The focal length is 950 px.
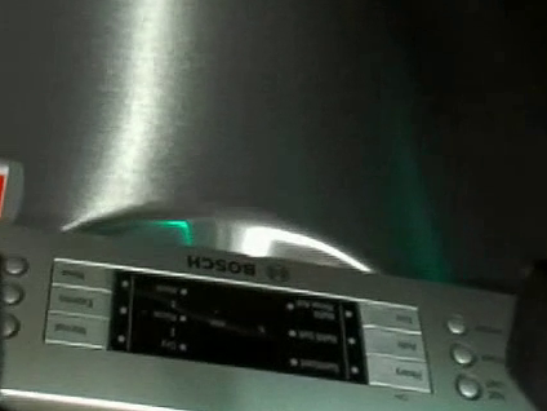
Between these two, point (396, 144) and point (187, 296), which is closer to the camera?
point (187, 296)

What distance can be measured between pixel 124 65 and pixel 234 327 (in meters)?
0.220

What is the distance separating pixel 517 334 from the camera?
17.2 cm

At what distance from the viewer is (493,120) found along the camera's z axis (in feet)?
2.157

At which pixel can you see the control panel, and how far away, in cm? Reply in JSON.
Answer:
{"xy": [239, 327], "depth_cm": 45.1}

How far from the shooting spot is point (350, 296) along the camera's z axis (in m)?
0.485

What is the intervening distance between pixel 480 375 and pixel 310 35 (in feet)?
0.971

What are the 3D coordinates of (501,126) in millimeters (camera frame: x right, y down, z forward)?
(142, -52, 654)

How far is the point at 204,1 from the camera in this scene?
2.230ft

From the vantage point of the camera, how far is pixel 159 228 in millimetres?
494

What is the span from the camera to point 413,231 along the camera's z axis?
0.548m

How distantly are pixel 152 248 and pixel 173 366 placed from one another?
67 millimetres

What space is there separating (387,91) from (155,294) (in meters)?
0.265

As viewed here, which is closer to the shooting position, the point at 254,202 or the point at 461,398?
the point at 461,398

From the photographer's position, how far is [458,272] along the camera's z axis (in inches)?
21.05

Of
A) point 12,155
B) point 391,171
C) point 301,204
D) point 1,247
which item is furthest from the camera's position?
point 391,171

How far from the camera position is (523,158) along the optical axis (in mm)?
633

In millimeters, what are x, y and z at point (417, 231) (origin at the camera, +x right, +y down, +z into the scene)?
(76, 14, 549)
